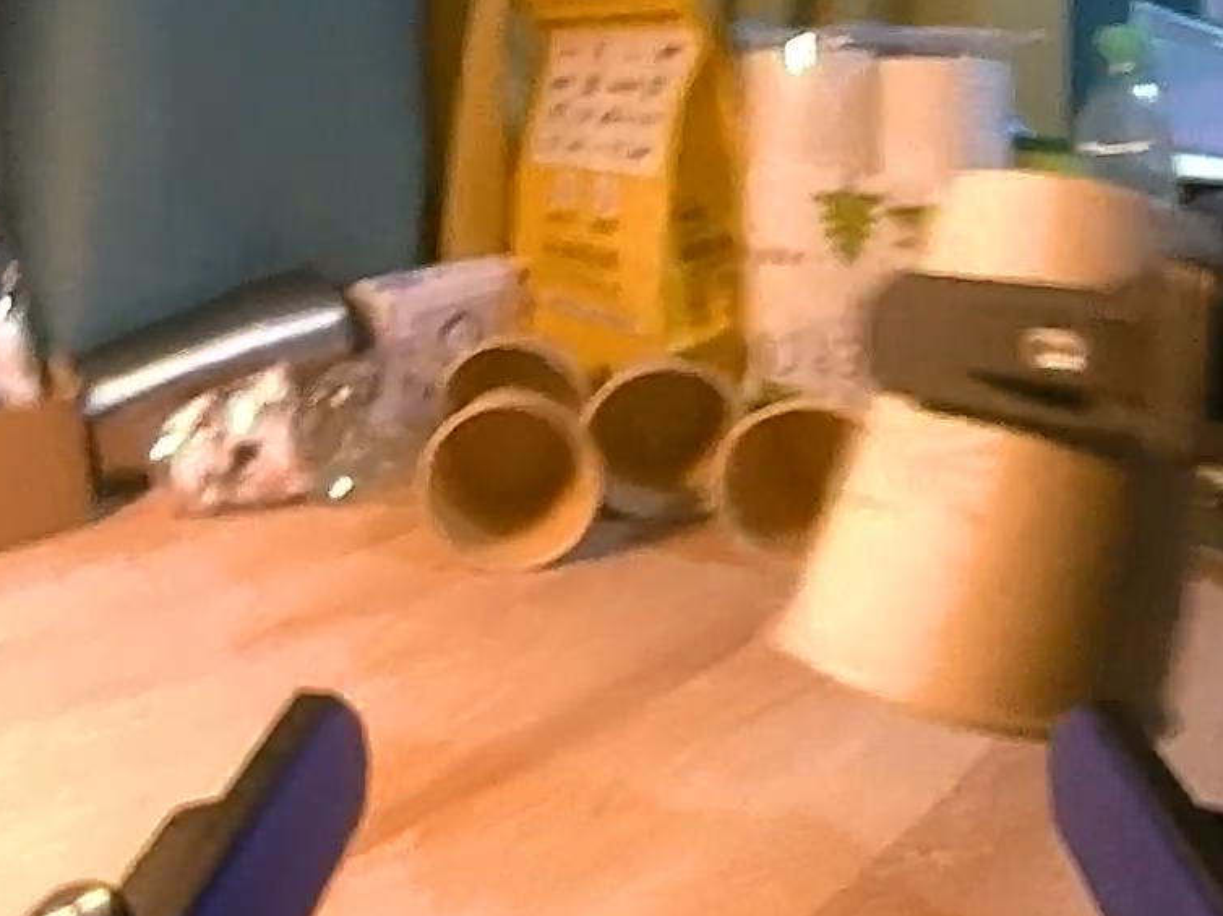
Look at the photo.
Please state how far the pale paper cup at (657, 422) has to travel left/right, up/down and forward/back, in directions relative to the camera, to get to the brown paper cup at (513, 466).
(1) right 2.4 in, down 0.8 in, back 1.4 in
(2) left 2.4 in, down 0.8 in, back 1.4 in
2

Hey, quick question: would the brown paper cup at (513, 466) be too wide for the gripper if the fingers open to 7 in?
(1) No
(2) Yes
1

